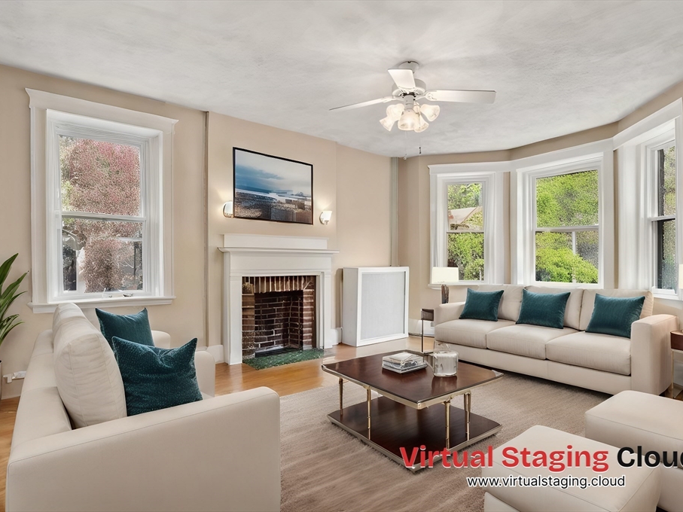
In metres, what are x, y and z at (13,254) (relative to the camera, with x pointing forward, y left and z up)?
(3.39, 2.76, 0.01)

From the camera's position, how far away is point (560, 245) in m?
5.40

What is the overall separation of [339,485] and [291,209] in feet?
11.8

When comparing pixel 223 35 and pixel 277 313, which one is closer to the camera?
pixel 223 35

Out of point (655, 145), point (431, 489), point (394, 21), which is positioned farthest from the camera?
point (655, 145)

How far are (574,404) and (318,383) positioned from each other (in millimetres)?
2168

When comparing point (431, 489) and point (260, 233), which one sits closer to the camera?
point (431, 489)

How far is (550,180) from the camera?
5.53 meters

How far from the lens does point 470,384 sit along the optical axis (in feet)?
8.31

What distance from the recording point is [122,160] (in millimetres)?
4094

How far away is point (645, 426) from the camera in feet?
6.20

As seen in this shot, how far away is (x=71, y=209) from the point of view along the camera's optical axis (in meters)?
3.80

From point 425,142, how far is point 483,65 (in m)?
2.24

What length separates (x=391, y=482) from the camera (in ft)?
7.04

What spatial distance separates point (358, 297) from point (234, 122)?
2.68m

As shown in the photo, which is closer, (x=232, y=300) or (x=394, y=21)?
(x=394, y=21)

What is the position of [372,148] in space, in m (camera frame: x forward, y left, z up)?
(5.90, -0.45, 1.56)

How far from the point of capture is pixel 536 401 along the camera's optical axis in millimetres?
3336

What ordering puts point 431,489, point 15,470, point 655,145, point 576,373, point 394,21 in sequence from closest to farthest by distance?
point 15,470, point 431,489, point 394,21, point 576,373, point 655,145

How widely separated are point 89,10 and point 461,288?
5.22m

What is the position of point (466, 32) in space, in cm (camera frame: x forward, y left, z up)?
(283, -87, 155)

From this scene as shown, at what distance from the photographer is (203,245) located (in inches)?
177

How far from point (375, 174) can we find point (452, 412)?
4.04 metres
